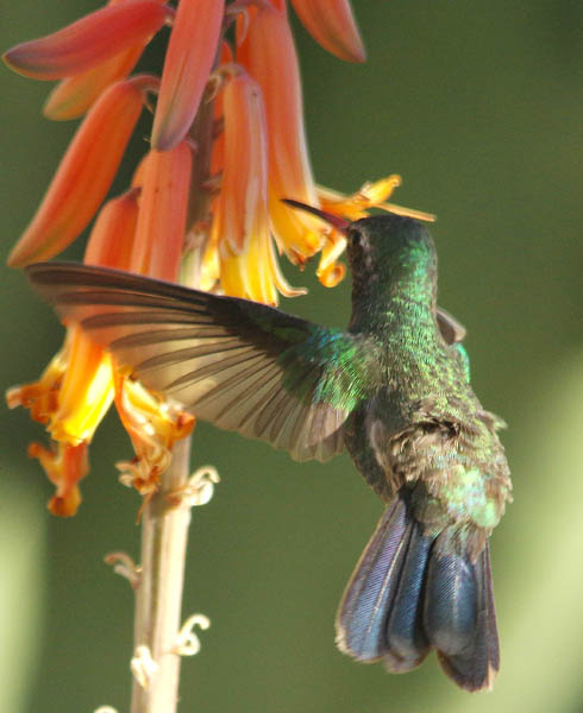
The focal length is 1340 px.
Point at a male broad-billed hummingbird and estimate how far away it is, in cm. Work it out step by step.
Position in the image: (343, 408)
Edges: (79, 265), (496, 668)
Size in pixels = sqrt((496 - 79)^2 + (668 - 265)^2) = 580 px
Actual size: about 9.6 cm
Distance from the camera = focal length * actual size / size in pixels = 1340 * 9.6 / 580 = 22.2 cm
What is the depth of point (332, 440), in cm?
22.9
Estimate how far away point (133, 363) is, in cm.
20.2
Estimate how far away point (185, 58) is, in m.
0.208
